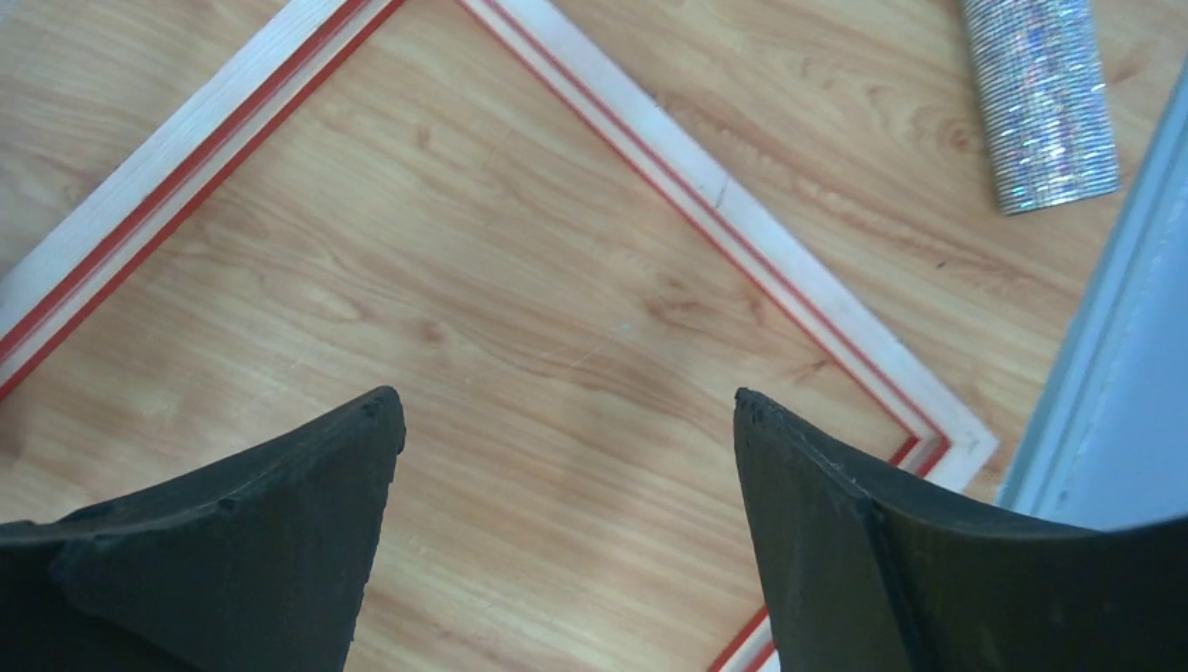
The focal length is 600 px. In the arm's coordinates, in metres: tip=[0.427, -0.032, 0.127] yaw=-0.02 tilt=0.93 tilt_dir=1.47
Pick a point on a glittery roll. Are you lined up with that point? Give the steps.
Glittery roll: pixel (1043, 98)
Spot straight below the gripper: (550, 387)
Error right in the picture ≈ 0.201 m
Error up in the picture ≈ 0.118 m
Picture right, in the arm's axes = (cos(yaw), sin(yaw)) = (cos(-0.02), sin(-0.02)) = (1.000, -0.020)
Picture up, in the arm's axes = (-sin(yaw), cos(yaw)) = (0.020, 1.000)
Move = error right × picture right + error up × picture up = 0.201 × (1.000, -0.020) + 0.118 × (0.020, 1.000) = (0.203, 0.114) m
Target = tip + move = (0.427, -0.032) + (0.203, 0.114) = (0.630, 0.082) m
Distance to move = √(0.203² + 0.114²) = 0.233 m
Lined up (within 0.02 m)? 0.233 ≥ 0.02, so no
